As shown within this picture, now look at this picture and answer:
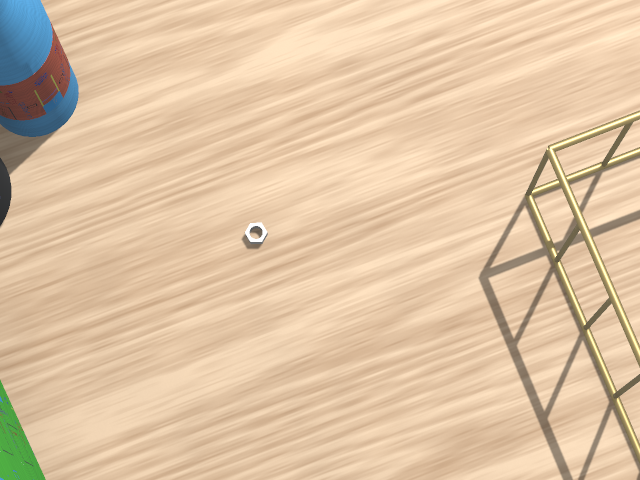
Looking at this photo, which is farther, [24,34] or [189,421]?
[189,421]

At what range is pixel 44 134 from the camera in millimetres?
1162

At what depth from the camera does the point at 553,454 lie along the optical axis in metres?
1.118

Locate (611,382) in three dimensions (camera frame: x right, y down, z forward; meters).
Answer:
(0.186, 0.091, 1.122)

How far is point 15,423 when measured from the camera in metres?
1.098

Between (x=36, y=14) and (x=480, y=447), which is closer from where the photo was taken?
(x=36, y=14)

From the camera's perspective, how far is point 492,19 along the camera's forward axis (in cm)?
117.9

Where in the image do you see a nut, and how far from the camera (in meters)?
[251,228], 1.144 meters

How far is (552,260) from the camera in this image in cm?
114.1

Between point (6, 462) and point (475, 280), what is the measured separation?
33.6 cm

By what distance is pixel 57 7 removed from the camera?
1.182m

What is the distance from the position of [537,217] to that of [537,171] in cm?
6.4

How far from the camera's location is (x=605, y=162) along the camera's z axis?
1142 millimetres

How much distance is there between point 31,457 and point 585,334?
0.359m

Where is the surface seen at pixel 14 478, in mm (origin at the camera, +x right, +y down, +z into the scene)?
(-169, 132, 973)

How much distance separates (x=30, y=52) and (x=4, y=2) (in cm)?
5.0

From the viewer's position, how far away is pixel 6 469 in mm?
959

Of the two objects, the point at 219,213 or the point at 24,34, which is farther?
the point at 219,213
